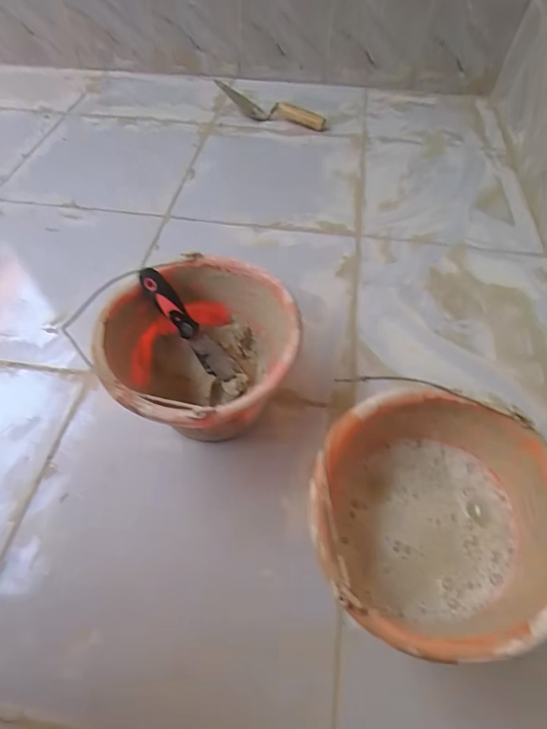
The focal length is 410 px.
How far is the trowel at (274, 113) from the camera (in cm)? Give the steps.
Endpoints: (216, 84), (326, 121)
Actual size ≈ 31.9 cm
Size in pixels = √((326 − 216)² + (121 − 84)²) = 116 px
Depth = focal length × actual size / size in pixels = 410 × 31.9 / 116 = 112.8 cm
